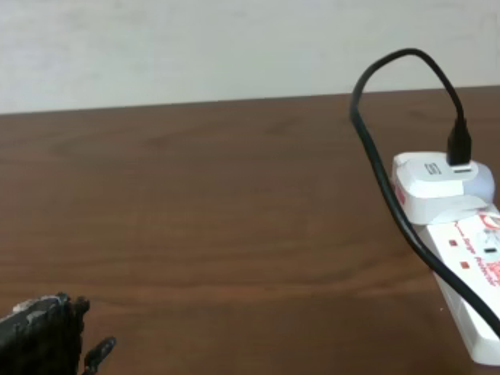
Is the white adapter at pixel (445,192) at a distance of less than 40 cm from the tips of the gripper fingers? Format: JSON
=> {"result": true}
